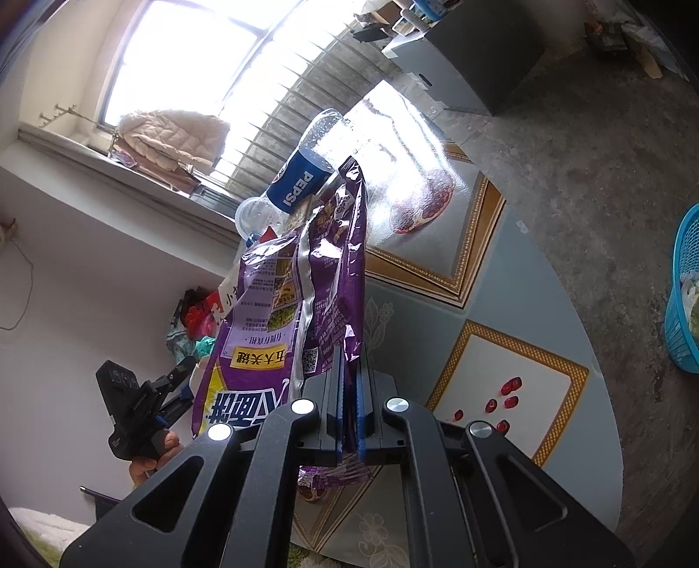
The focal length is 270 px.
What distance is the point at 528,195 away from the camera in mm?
575

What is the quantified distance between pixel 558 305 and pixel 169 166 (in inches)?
86.46

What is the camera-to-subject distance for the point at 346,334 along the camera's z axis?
116mm

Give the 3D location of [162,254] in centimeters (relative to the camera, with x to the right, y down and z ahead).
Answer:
(-98.5, -18.1, 119.2)

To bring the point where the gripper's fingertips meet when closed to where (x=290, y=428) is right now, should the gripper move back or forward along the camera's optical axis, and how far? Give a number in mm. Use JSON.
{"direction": "back", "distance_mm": 63}

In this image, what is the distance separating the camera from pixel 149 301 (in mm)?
1377

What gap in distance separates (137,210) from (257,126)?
1379mm

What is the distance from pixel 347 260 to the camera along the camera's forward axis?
0.437 feet

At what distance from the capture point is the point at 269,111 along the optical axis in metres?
1.91

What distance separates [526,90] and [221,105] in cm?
226.3

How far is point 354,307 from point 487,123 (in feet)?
3.40

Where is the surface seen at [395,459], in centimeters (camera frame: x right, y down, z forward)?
(1.4, 4.9, 6.5)

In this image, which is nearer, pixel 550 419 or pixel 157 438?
pixel 550 419

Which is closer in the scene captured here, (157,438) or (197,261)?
(157,438)

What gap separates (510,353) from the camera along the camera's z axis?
0.331ft

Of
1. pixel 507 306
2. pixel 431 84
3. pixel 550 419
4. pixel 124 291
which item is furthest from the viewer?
pixel 124 291

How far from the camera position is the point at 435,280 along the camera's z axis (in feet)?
0.50

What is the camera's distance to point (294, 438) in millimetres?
66

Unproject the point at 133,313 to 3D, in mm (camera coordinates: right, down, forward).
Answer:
(-1413, 165, 1367)

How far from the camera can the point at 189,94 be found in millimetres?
1584

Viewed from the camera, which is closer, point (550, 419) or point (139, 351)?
point (550, 419)

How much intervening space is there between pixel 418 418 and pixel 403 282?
11.2 cm

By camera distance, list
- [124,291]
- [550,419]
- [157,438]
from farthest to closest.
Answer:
[124,291] → [157,438] → [550,419]

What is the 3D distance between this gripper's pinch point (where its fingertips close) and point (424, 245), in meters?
0.09

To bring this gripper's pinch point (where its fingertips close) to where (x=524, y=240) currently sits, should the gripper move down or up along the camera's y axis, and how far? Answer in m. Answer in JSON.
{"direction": "up", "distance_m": 0.061}

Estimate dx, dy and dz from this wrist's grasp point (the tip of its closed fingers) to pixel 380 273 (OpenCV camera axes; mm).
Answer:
(24, -47, 67)

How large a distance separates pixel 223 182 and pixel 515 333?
2855mm
